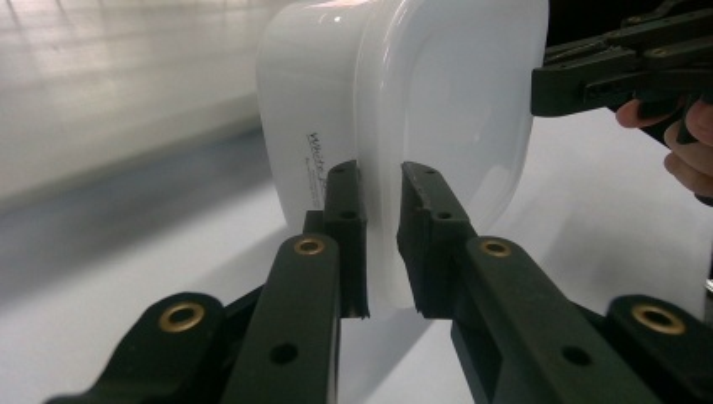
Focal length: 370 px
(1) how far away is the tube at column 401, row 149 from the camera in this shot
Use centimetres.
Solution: Not found
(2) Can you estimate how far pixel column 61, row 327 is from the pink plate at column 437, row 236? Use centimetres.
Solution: Not in frame
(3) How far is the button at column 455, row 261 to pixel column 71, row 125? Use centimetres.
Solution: Not in view
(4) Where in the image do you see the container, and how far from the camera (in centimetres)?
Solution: column 438, row 108, 14.8 centimeters
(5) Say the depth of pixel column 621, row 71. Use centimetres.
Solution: About 16.2 centimeters
